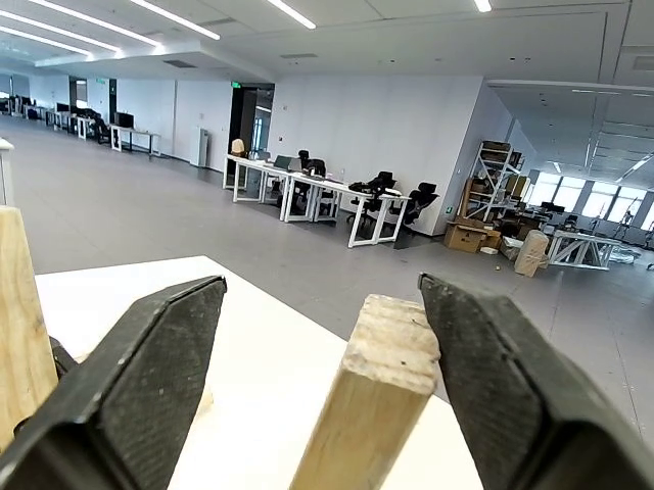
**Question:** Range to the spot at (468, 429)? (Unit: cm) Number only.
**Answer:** 7.7

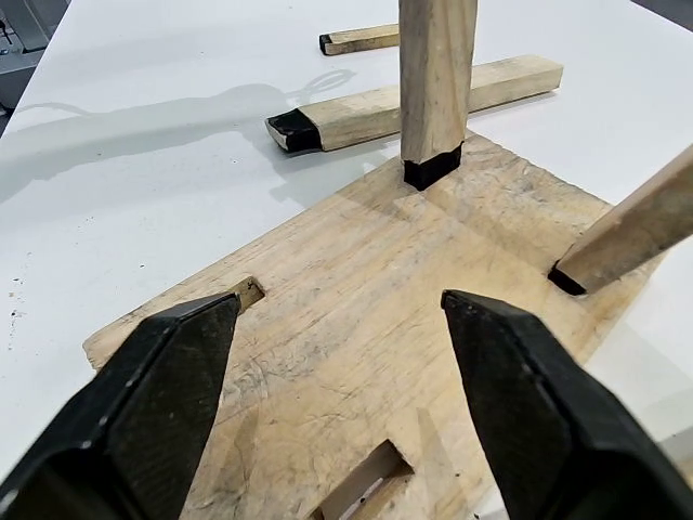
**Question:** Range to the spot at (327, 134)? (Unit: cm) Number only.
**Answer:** 23.2

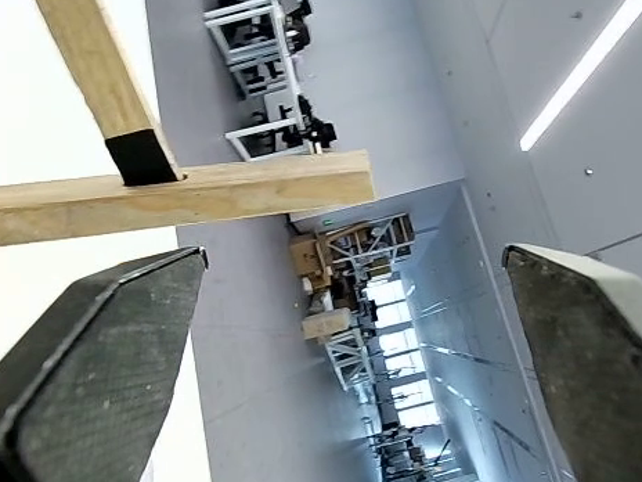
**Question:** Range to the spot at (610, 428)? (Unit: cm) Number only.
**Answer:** 6.1

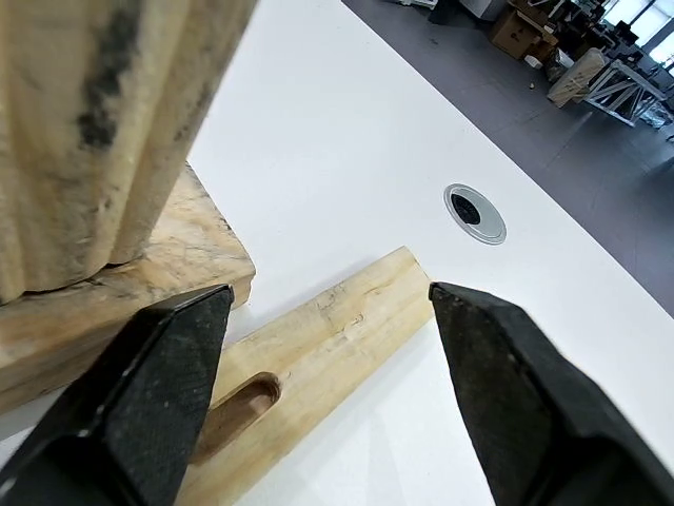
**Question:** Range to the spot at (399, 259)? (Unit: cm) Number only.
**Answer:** 16.0

